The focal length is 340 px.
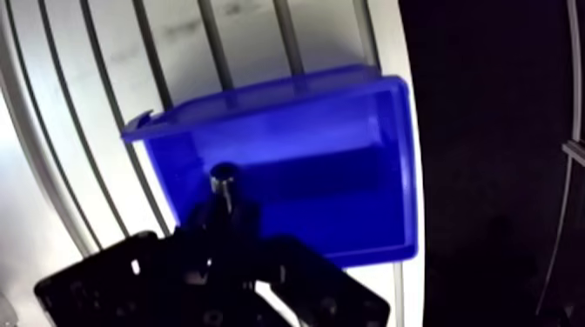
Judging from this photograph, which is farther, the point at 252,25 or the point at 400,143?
the point at 252,25

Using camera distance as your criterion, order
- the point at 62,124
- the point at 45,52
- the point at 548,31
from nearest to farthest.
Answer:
the point at 45,52
the point at 62,124
the point at 548,31

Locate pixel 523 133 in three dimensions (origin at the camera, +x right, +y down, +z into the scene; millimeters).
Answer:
(957, -160, 1110)

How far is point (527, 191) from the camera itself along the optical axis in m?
1.213

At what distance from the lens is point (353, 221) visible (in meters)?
0.215

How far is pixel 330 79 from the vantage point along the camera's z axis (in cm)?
17.7

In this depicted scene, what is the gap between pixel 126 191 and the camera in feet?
0.907

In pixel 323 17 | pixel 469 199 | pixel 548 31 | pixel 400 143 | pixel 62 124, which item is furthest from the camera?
pixel 469 199

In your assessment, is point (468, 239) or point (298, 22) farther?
point (468, 239)

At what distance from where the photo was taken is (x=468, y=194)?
1240 millimetres

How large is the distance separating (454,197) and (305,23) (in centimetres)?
126.0

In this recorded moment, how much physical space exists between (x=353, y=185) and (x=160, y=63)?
17.0 cm

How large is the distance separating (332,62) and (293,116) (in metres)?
0.045

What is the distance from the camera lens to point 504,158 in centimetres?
116.4

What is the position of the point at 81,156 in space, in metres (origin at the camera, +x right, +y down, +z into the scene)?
(-0.193, -0.015, 0.267)

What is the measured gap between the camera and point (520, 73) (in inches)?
39.69

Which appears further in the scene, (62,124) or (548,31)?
(548,31)

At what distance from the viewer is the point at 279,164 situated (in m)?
0.242

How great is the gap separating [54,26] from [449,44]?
1.139 metres

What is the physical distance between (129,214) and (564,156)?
5.321 ft

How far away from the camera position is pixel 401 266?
0.929 ft

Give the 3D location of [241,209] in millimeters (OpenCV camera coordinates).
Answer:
(-22, 17, 154)

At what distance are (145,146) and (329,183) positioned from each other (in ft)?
0.435
